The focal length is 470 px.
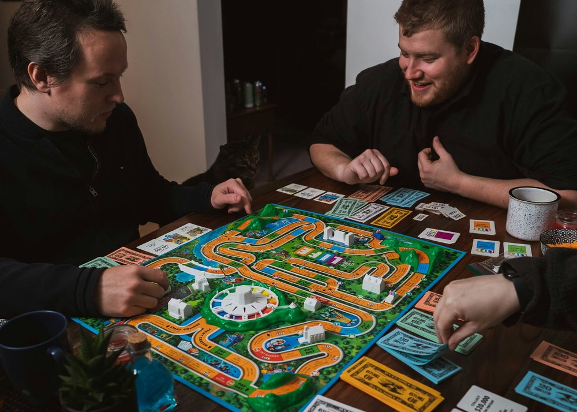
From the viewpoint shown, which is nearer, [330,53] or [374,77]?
[374,77]

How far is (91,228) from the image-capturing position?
4.96ft

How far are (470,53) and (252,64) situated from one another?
465 cm

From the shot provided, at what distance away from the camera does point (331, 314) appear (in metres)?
0.99

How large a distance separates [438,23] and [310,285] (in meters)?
1.05

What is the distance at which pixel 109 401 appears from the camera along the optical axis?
2.04 ft

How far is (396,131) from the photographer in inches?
73.5

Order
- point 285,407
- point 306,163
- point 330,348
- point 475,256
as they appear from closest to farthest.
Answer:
1. point 285,407
2. point 330,348
3. point 475,256
4. point 306,163

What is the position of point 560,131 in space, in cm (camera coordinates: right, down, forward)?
(90, -25, 156)

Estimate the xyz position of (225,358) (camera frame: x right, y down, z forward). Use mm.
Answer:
(-117, 282, 866)

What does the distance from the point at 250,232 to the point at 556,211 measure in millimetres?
874

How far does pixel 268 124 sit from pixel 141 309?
11.8 feet

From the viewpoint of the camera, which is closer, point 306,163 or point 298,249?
point 298,249

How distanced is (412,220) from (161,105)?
8.96 feet

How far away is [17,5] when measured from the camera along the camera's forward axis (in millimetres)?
3893

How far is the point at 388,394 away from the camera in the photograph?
784 mm

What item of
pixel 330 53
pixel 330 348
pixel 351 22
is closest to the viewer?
pixel 330 348

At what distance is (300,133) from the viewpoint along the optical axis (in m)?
5.97

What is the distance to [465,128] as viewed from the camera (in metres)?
1.73

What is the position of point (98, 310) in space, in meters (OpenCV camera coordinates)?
(-0.41, 0.22, 1.00)

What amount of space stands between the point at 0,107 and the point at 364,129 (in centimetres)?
130

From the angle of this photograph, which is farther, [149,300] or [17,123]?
[17,123]

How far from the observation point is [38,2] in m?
1.28
